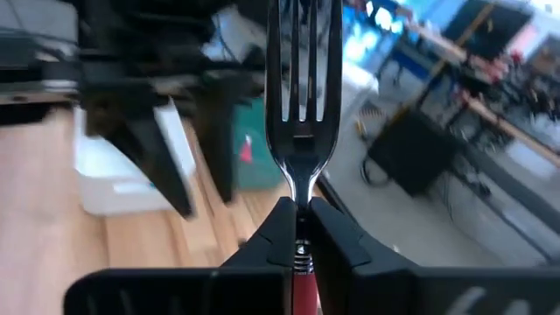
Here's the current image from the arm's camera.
Question: Compute the depth of the surface at [475, 31] in camera coordinates. No need to be exact.
Answer: 2.4m

Question: Compute the depth of the red-handled fork at [302, 150] in camera coordinates. No need to be exact.
Answer: 0.1m

Question: Compute the depth of the surface at [375, 174] in camera coordinates. No need to be exact.
Answer: 2.4m

Question: Compute the depth of the surface at [533, 244] in camera coordinates. No need to be exact.
Answer: 2.2m

Question: Compute the depth of the surface at [427, 227] in camera coordinates. No need to be exact.
Answer: 2.2m

Question: Compute the depth of the surface at [424, 213] in camera coordinates. No need to be exact.
Answer: 2.3m

Question: Which is closest to the camera between the surface at [222, 108] and the surface at [339, 285]?
Answer: The surface at [339, 285]

